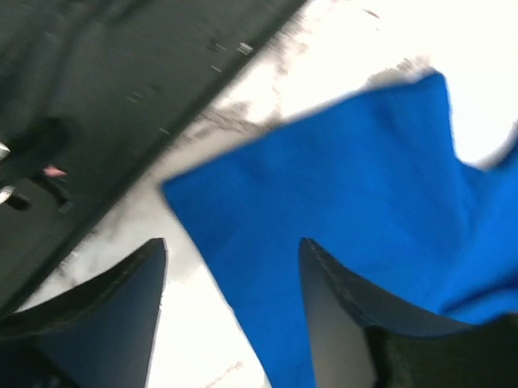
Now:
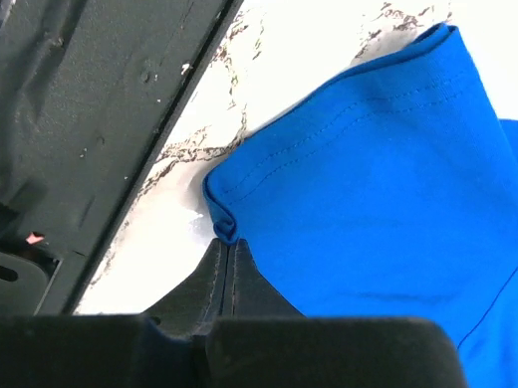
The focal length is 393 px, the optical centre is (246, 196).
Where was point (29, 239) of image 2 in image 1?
[48, 170]
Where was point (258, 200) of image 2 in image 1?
[271, 179]
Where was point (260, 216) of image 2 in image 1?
[269, 194]
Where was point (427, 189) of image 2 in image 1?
[399, 200]
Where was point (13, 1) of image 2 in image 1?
out of view
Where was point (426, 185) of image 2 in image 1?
[399, 196]
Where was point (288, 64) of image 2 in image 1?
[321, 69]
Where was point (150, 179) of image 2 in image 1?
[184, 136]
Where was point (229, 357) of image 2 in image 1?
on the gripper
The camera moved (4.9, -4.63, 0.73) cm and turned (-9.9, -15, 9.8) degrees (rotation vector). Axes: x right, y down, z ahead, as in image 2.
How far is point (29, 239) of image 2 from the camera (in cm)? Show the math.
In image 1: (48, 170)
Lens distortion: small
Corrected for the turn = (48, 170) rotated by (9.9, 15, -9.8) degrees = (155, 129)
Parallax in x = 155 − 29 = 126 px
Pixels from centre = 155 − 246 = -91 px
Depth = (focal length × move right − pixels from centre × move ahead) / parallax = (393 × 4.9 − (-91) × 0.73) / 126 = (1925.7 − (-66.43)) / 126 = 1992.13 / 126 = 15.8 cm
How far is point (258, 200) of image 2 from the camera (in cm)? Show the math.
In image 1: (271, 179)
Lens distortion: small
Corrected for the turn = (271, 179) rotated by (9.9, 15, -9.8) degrees = (371, 93)
Parallax in x = 371 − 258 = 113 px
Pixels from centre = 371 − 246 = 125 px
Depth = (focal length × move right − pixels from centre × move ahead) / parallax = (393 × 4.9 − 125 × 0.73) / 113 = (1925.7 − 91.25) / 113 = 1834.45 / 113 = 16.2 cm
